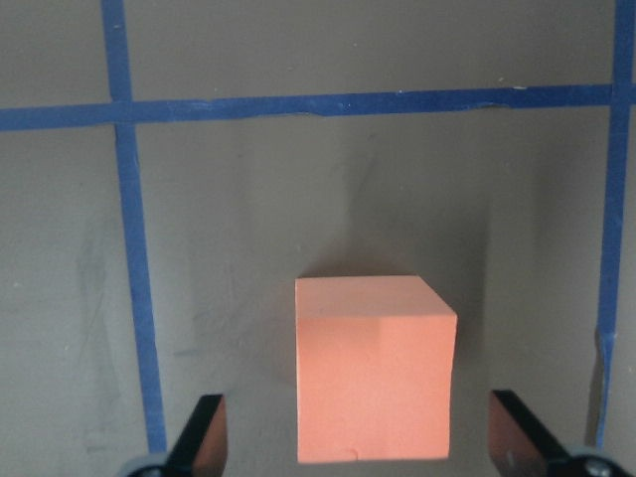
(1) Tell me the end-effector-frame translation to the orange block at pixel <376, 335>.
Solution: right: 0.9 centimeters; up: 2.1 centimeters; forward: 1.5 centimeters
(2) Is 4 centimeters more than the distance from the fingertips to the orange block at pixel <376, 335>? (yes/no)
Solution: yes
